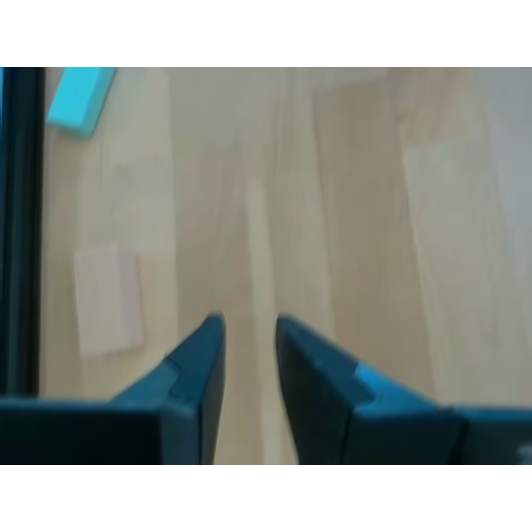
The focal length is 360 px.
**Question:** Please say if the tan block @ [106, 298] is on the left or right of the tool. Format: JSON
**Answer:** {"result": "left"}

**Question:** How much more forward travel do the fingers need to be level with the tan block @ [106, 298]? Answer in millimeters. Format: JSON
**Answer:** {"result_mm": 85}

